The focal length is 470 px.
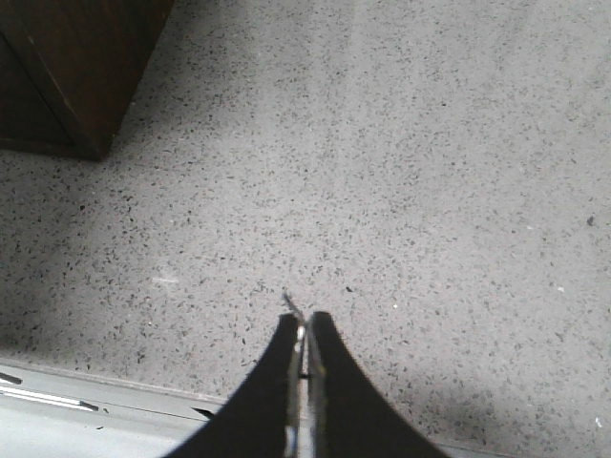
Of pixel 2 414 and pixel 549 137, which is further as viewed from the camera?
pixel 549 137

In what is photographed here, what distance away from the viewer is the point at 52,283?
0.257m

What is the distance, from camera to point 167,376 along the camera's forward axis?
234 mm

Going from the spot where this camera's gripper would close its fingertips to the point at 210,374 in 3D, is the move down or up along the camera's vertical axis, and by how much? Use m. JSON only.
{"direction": "down", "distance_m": 0.046}

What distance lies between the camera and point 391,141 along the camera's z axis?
0.308 metres

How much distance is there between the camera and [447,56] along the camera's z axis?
1.139 ft

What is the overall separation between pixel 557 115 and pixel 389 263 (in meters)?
0.163

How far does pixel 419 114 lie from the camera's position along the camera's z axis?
320 mm

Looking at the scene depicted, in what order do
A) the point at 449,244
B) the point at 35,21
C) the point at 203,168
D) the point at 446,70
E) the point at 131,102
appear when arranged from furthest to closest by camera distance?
the point at 446,70, the point at 131,102, the point at 203,168, the point at 449,244, the point at 35,21

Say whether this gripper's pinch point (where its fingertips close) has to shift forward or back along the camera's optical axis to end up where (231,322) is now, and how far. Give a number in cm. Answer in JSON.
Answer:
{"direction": "forward", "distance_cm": 13.1}

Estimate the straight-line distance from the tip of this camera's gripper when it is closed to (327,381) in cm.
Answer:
3.4

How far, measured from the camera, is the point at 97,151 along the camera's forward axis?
0.286 metres

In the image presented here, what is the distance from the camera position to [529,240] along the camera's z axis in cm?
27.3

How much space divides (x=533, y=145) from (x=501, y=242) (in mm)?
78

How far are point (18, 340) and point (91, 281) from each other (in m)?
0.044

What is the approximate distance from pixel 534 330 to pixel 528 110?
155 millimetres

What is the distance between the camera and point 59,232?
27.1 cm

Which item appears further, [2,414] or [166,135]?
[166,135]

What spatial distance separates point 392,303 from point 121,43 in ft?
0.751

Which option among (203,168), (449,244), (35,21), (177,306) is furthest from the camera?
(203,168)

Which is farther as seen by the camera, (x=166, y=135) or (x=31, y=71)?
(x=166, y=135)

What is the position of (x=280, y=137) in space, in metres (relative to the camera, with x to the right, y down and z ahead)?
(-0.019, -0.054, 0.309)

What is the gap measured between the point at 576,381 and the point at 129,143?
0.947 ft

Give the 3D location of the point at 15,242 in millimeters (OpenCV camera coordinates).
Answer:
(-167, 14, 268)

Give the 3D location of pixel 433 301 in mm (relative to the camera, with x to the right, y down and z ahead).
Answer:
(68, 45, 255)

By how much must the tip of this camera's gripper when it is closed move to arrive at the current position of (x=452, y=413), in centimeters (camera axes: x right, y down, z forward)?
(6.8, 6.2, 11.0)

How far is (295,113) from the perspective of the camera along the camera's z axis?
0.319 meters
